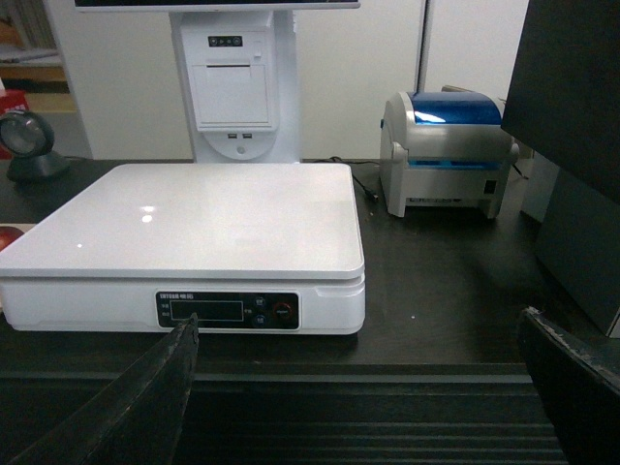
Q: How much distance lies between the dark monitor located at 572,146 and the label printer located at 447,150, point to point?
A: 0.216 m
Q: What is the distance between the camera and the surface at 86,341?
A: 0.387 m
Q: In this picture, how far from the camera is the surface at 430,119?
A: 0.564 m
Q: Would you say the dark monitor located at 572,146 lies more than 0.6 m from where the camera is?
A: No
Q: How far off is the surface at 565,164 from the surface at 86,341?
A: 0.500 m
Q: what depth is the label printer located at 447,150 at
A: 0.572 m
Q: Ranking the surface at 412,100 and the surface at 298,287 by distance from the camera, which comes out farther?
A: The surface at 412,100
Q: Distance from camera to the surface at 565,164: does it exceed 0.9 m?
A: No
